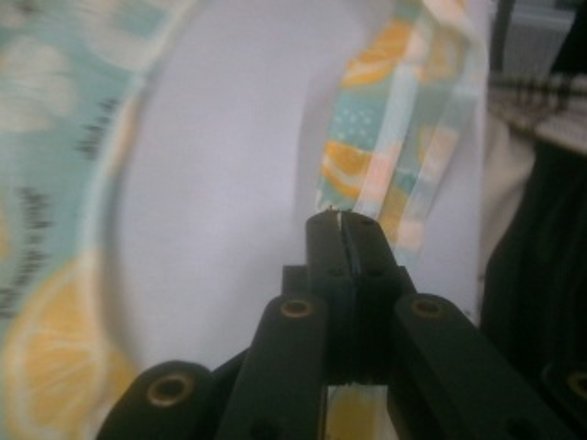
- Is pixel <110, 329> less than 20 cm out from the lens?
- yes
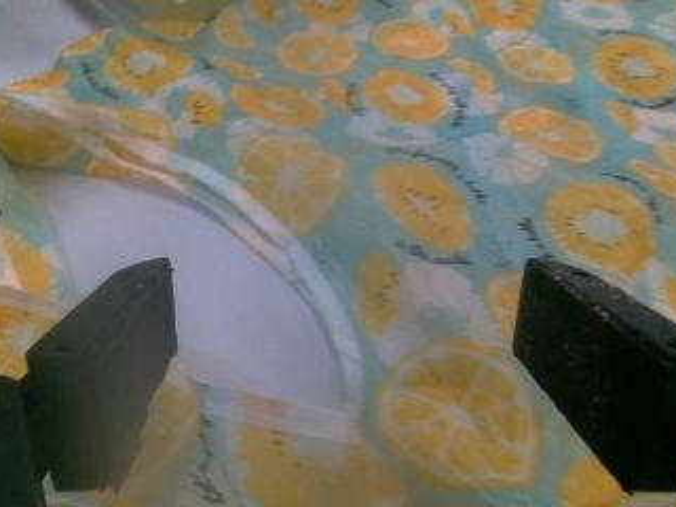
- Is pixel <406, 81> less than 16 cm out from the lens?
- no
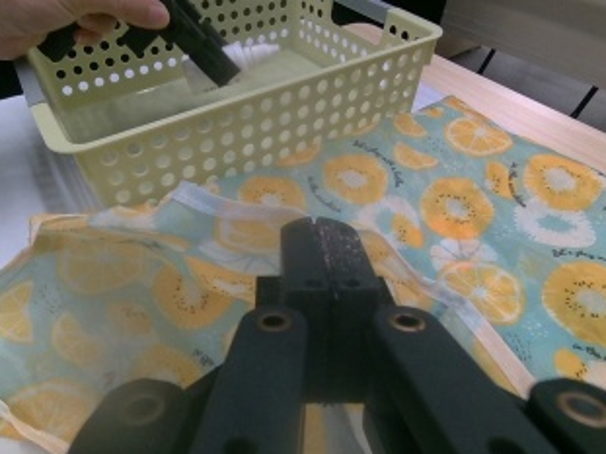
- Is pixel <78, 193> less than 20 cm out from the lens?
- no
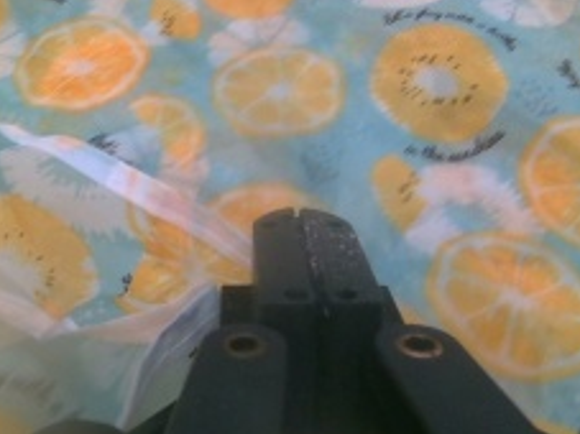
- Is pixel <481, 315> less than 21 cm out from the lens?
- yes
